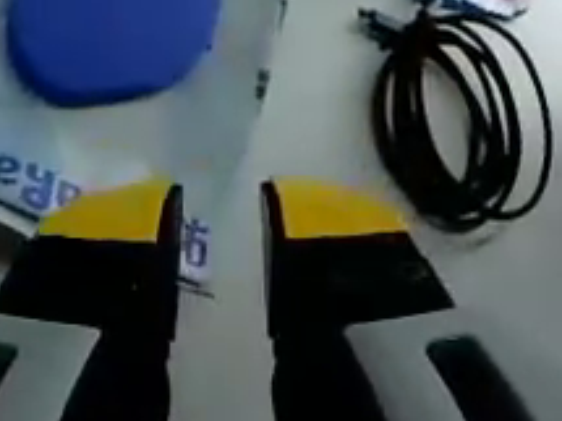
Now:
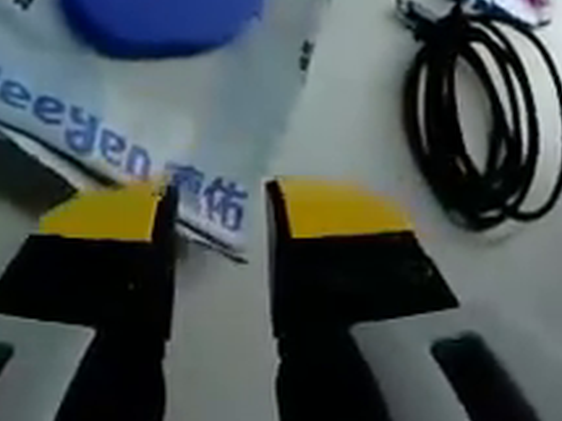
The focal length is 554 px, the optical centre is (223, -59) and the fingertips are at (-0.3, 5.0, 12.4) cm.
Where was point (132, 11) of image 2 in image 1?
[81, 61]
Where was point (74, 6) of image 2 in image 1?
[24, 63]
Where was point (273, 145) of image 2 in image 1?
[232, 178]
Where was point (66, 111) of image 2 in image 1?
[22, 169]
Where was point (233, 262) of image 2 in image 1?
[203, 296]
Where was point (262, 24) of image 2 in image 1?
[214, 57]
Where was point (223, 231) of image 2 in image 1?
[189, 268]
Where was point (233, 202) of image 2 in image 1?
[197, 238]
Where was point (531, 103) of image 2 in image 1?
[510, 99]
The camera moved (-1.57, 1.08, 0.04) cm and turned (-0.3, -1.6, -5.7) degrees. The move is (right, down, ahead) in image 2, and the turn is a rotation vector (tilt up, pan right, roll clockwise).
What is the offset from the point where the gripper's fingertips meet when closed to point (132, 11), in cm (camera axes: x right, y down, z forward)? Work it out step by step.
Same point in image 1: (81, 61)
Lens distortion: too large to triangulate
Estimated depth ≈ 16.9 cm
Right of the camera = (x - centre x) * depth / focal length = (132 - 223) * 16.9 / 554 = -2.8 cm
Down from the camera = (y - centre y) * depth / focal length = (11 - (-59)) * 16.9 / 554 = 2.1 cm
From the fingertips = (right, down, depth) - fingertips = (-2.8, 2.1, 16.9) - (-0.3, 5.0, 12.4) = (-2.5, -2.9, 4.5) cm
Between the fingers? no
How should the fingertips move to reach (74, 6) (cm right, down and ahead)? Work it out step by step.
Same point in image 1: (24, 63)
Lens distortion: too large to triangulate
Estimated depth ≈ 16.1 cm
Right of the camera ≈ -4.5 cm
Down from the camera ≈ 1.9 cm
From the fingertips = (right, down, depth) - fingertips = (-4.5, 1.9, 16.1) - (-0.3, 5.0, 12.4) = (-4.2, -3.1, 3.7) cm
Between the fingers? no
